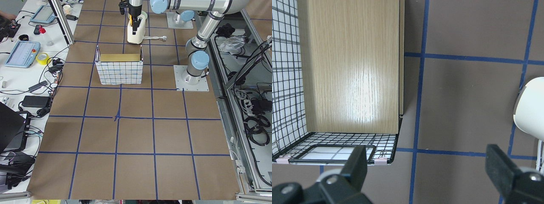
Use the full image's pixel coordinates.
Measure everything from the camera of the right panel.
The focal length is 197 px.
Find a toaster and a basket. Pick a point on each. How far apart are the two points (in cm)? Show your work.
Toaster: at (530, 112), depth ≈ 43.3 cm
Basket: at (383, 141), depth ≈ 41.0 cm
Difference across the image ≈ 32.7 cm
Depth difference = 43.3 - 41.0 = 2.3 cm
Total distance = sqrt(difference across the image^2 + depth difference^2) = sqrt(32.7^2 + 2.3^2) = 32.8 cm
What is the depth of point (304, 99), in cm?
42.6
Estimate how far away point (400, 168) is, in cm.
49.9
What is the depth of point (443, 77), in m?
0.47
